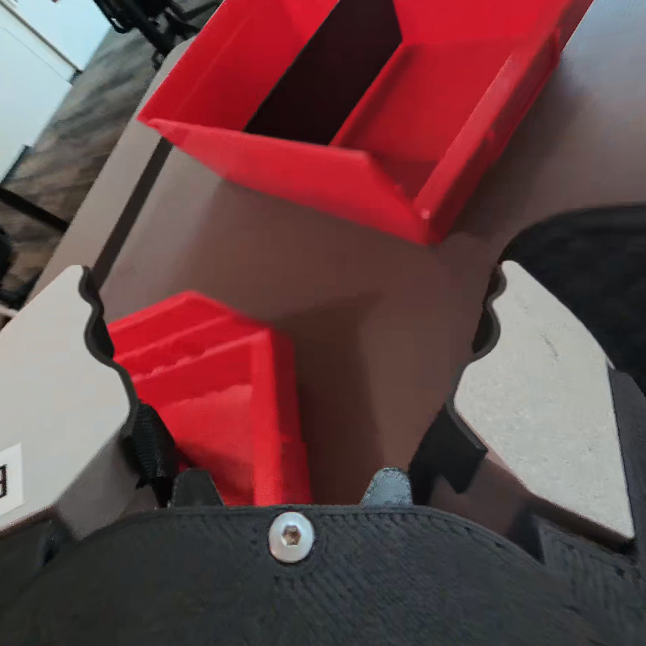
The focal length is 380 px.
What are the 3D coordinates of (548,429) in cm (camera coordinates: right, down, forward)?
(3.9, 1.7, 7.3)

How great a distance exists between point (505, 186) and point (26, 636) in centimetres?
27.5

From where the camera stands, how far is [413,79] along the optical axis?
0.307 meters

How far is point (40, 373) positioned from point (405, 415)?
0.601 feet

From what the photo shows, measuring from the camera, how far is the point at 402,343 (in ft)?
0.779

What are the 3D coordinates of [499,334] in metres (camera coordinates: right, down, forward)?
(0.040, 0.001, 0.092)

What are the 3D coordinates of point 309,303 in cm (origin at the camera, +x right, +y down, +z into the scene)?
(-1.2, -1.8, 28.1)

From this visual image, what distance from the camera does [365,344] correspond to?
24.9 cm

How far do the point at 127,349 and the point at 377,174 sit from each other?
0.188 m

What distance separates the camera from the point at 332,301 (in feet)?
0.892

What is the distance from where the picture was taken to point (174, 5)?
215.4cm

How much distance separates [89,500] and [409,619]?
4.9cm

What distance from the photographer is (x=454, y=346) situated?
0.729 feet

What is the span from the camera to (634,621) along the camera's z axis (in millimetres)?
53

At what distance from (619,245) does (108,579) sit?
223mm

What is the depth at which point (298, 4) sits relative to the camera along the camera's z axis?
0.346 m

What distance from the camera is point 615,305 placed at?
0.584 feet
